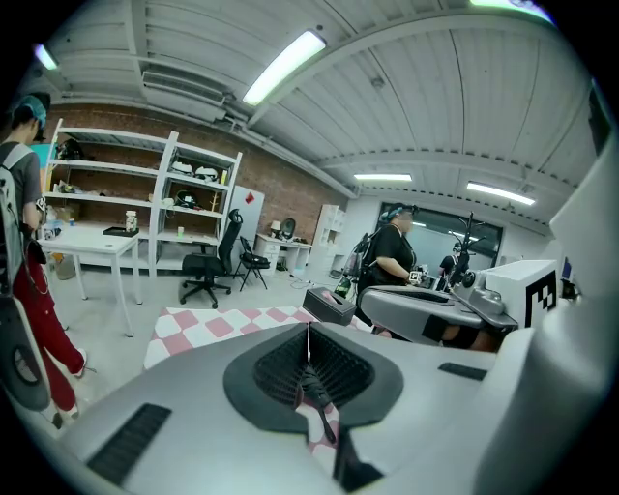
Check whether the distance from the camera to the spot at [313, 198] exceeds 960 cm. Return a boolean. false
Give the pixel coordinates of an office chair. [205, 267]
